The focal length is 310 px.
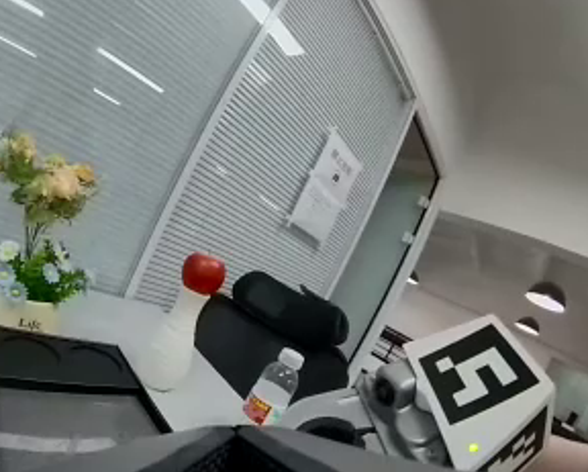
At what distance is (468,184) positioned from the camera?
259.1 centimetres

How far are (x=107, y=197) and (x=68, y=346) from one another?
0.579m

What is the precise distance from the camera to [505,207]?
2387mm

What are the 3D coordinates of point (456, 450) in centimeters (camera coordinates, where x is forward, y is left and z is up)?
(12.2, -8.2, -9.8)

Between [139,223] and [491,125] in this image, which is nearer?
[139,223]

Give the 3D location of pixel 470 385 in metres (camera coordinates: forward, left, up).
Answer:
(0.150, -0.099, -0.078)

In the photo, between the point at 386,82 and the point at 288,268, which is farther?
the point at 386,82

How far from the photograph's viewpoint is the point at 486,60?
2468 millimetres

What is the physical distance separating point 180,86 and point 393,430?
1007mm

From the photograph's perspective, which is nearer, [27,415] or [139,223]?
[27,415]

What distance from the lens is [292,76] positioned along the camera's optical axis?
3.922 ft

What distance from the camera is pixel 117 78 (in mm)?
736

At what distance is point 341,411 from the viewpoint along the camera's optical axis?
192 mm

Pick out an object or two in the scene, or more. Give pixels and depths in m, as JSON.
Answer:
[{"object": "box", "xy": [58, 389], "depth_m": 0.264}]

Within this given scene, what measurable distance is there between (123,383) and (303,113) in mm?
1216

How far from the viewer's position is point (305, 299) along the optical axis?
3.221 ft

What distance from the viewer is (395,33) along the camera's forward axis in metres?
1.587

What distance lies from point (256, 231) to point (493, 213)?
2.130 meters
